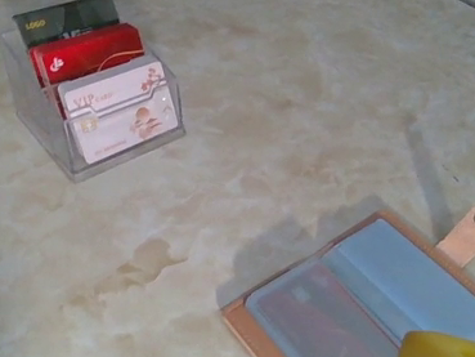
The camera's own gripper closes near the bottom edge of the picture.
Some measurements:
Tell me whether the jaws would still fall short of the red card at (336, 339) once pushed 0.2m along their axis. No
What left-right shift would put the TCP in line with the red card at (336, 339)? I need it in meters. Estimate: 0.092m to the right.
Say whether the holder at (368, 326) is left of the gripper. No
After a 0.072m push forward along its pointing axis, is the end effector still shy of the holder at (368, 326)? Yes
